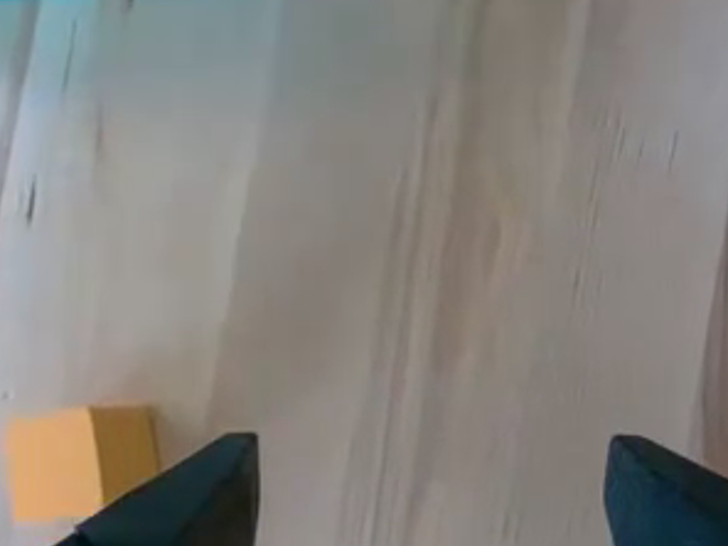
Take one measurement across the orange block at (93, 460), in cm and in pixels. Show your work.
Physical size ≈ 4.2 cm
Edge pixels: (5, 474), (156, 451)
Size in the image = √((156 − 5)² + (474 − 451)²) = 153 px
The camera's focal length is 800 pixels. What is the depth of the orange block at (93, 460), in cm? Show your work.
Distance from the camera = focal length × physical size / size in the image = 800 × 4.2 / 153 = 22.0 cm
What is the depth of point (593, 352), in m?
0.21
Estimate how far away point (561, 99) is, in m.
0.22
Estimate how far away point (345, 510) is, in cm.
22.7
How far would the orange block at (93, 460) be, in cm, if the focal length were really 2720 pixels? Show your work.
Distance from the camera = focal length × physical size / size in the image = 2720 × 4.2 / 153 = 74.7 cm
